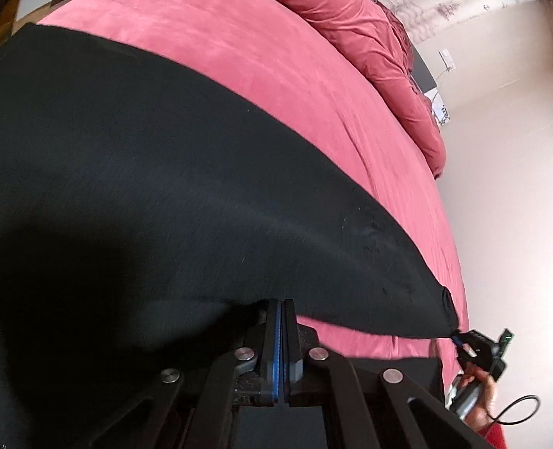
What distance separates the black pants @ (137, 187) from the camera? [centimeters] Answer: 9.7 cm
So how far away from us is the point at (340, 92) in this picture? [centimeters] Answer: 46.5 cm
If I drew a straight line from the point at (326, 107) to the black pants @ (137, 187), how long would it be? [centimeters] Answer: 35.8 cm
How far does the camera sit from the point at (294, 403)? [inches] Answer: 2.4 in
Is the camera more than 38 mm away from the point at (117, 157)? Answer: yes
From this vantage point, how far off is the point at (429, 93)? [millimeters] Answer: 1510 mm
